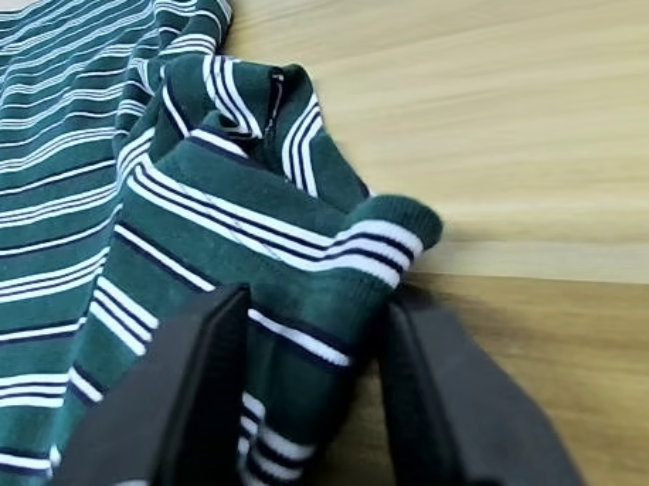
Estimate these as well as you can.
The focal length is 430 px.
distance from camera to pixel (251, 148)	13.2 cm.
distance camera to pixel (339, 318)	8.6 cm.
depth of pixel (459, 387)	6.4 cm.
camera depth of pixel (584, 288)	9.3 cm.
